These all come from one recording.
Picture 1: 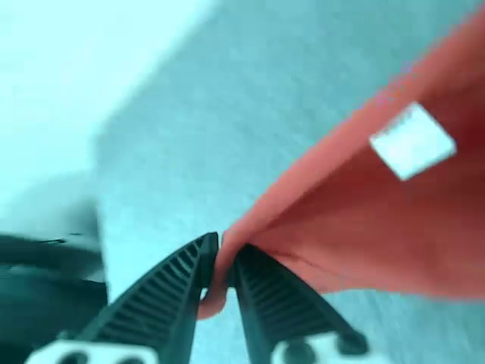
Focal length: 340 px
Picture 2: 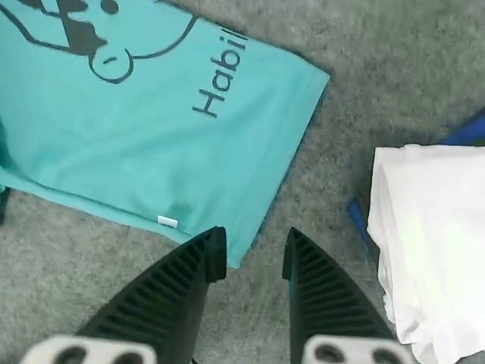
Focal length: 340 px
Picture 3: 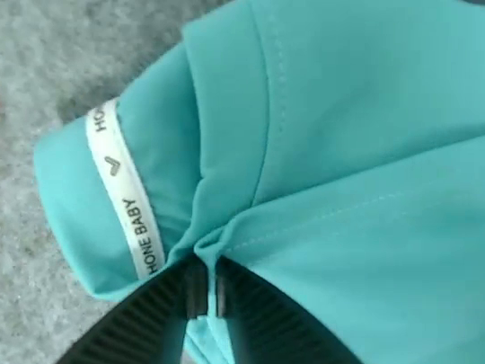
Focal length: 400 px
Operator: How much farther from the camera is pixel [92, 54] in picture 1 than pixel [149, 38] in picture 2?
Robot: 250 millimetres
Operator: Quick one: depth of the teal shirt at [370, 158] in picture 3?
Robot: 131 millimetres
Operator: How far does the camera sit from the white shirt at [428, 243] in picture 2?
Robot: 216 millimetres
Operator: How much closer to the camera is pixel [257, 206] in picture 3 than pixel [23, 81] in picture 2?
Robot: 102 millimetres
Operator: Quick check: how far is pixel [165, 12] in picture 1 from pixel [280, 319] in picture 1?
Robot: 456 millimetres
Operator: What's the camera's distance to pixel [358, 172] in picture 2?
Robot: 259 millimetres
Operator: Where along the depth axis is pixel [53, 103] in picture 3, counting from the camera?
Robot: 139 millimetres
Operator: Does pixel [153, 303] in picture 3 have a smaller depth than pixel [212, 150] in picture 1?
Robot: yes
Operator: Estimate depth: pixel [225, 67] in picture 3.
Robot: 112 millimetres
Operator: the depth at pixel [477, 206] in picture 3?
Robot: 137 millimetres
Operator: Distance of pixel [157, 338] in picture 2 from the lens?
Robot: 80 millimetres
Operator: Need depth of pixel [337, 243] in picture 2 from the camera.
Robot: 270 millimetres
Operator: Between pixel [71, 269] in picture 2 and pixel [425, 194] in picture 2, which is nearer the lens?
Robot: pixel [425, 194] in picture 2
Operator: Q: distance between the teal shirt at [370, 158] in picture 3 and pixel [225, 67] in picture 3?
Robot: 55 millimetres
